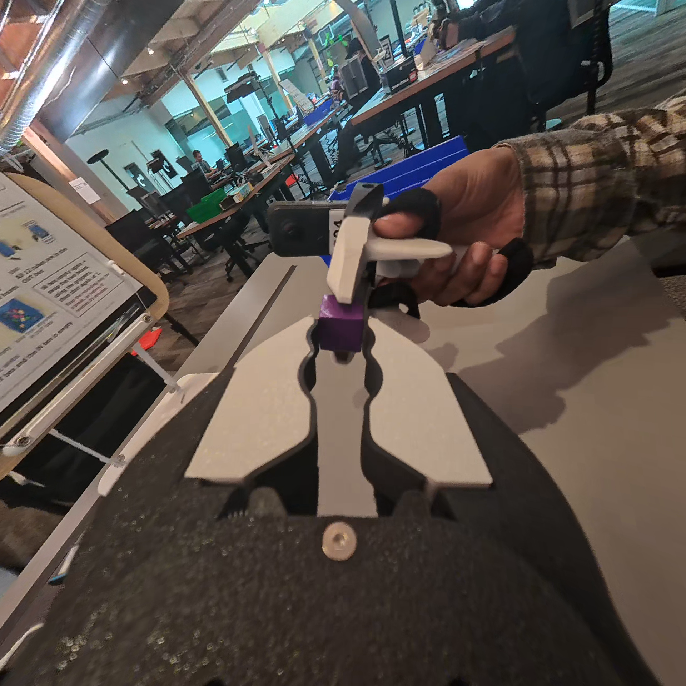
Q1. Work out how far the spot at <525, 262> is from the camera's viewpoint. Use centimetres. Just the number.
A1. 19.4

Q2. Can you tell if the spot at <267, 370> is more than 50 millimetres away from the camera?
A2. Yes

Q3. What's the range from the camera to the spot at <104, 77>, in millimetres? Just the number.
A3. 4138

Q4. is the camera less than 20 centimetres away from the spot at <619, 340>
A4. No

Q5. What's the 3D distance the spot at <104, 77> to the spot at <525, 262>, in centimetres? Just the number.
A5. 650.8

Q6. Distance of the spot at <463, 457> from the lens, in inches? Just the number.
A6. 2.7

